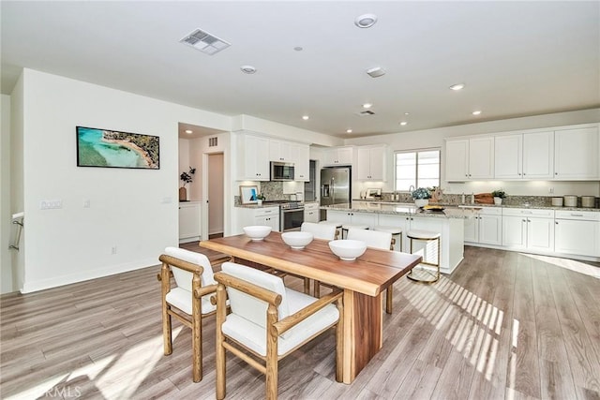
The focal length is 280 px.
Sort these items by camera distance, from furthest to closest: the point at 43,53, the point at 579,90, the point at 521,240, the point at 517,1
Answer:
the point at 521,240 → the point at 579,90 → the point at 43,53 → the point at 517,1

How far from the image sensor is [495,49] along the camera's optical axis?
2.87 m

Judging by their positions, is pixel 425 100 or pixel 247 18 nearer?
pixel 247 18

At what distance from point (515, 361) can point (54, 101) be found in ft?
18.2

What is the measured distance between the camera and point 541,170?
541 cm

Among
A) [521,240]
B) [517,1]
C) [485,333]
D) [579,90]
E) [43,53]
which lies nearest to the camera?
[517,1]

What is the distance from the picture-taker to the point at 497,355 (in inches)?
87.0

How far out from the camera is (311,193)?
796 cm

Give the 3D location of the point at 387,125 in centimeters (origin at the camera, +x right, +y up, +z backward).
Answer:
(204, 172, -660)

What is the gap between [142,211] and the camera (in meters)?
4.51

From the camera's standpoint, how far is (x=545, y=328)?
8.58 ft

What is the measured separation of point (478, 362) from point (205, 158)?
6021 millimetres

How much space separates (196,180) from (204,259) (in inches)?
210

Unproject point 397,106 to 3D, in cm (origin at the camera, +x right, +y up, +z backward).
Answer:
(170, 163, -493)

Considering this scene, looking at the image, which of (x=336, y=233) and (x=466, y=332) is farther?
(x=336, y=233)

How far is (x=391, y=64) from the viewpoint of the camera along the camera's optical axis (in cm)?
323

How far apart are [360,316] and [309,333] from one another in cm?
47

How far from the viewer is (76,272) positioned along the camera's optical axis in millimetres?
3852

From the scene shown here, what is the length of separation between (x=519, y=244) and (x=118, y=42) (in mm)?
6979

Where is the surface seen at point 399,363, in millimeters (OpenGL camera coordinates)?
(748, -1229, -2129)

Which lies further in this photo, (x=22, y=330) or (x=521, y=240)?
(x=521, y=240)

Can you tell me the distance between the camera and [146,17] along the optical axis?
2.34m

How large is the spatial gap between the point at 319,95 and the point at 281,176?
8.00 feet
